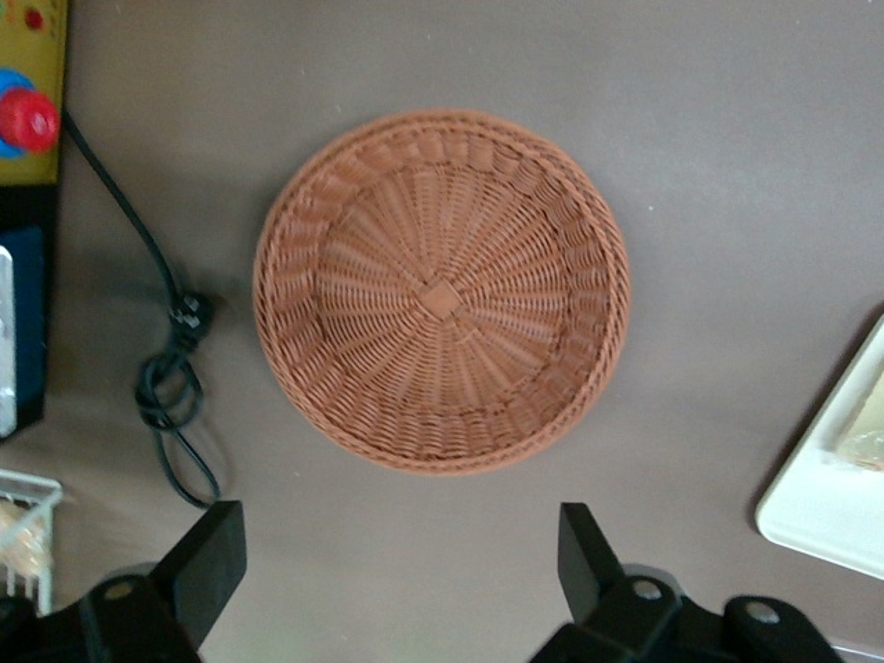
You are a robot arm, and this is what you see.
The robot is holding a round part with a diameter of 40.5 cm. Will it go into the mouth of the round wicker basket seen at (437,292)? No.
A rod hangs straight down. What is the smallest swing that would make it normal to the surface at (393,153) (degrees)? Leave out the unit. 61
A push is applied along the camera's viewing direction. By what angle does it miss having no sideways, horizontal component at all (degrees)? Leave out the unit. 17
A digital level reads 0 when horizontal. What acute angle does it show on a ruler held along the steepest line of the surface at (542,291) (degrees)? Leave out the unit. 2
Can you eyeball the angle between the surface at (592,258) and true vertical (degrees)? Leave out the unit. 29
